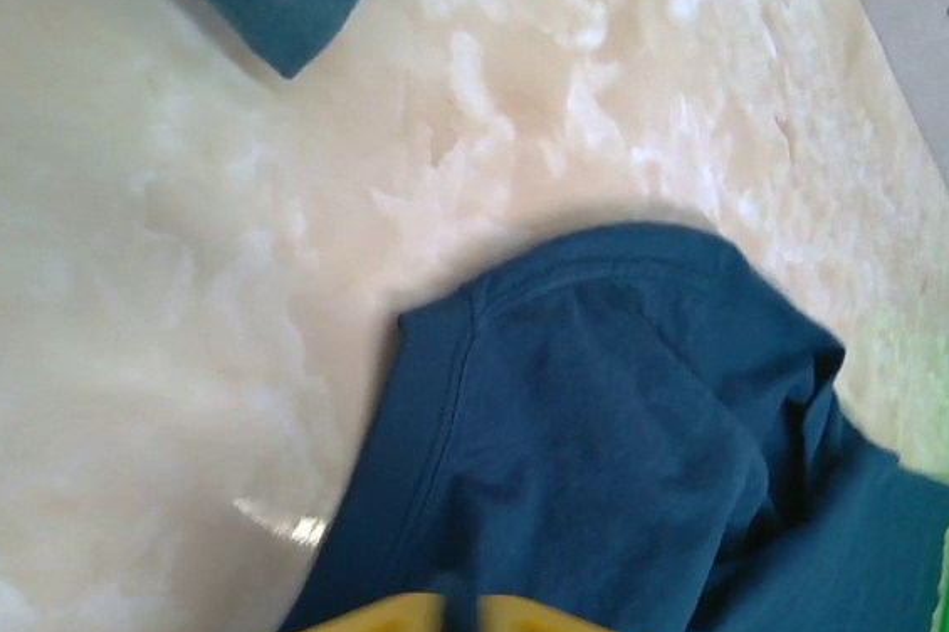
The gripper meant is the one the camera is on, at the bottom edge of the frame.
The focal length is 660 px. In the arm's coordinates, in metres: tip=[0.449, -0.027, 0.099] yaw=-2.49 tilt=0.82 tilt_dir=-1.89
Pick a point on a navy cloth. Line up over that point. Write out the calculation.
Navy cloth: pixel (602, 432)
Where the gripper would land: (228, 523)
Gap right in the image ≈ 0.112 m
Gap up in the image ≈ 0.016 m
Image right, in the arm's axes = (cos(yaw), sin(yaw)) = (cos(-2.49), sin(-2.49)) = (-0.795, -0.606)
Image up, in the arm's axes = (-sin(yaw), cos(yaw)) = (0.606, -0.795)
Move = gap right * image right + gap up * image up = 0.112 * (-0.795, -0.606) + 0.016 * (0.606, -0.795) = (-0.079, -0.081) m
Goal = tip + move = (0.449, -0.027) + (-0.079, -0.081) = (0.370, -0.108) m
Distance to move = sqrt((-0.079)^2 + (-0.081)^2) = 0.113 m
Lined up before moving (within 0.02 m)? 0.113 >= 0.02, so no
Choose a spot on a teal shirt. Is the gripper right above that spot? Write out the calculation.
Teal shirt: pixel (283, 12)
Where the gripper would land: (228, 523)
Gap right in the image ≈ 0.000 m
Gap up in the image ≈ 0.108 m
Image right, in the arm's axes = (cos(yaw), sin(yaw)) = (cos(-2.49), sin(-2.49)) = (-0.795, -0.606)
Image up, in the arm's axes = (-sin(yaw), cos(yaw)) = (0.606, -0.795)
Move = gap right * image right + gap up * image up = 0.000 * (-0.795, -0.606) + 0.108 * (0.606, -0.795) = (0.065, -0.086) m
Goal = tip + move = (0.449, -0.027) + (0.065, -0.086) = (0.514, -0.113) m
Distance to move = sqrt(0.065^2 + (-0.086)^2) = 0.108 m
Lined up (within 0.02 m)? 0.108 >= 0.02, so no
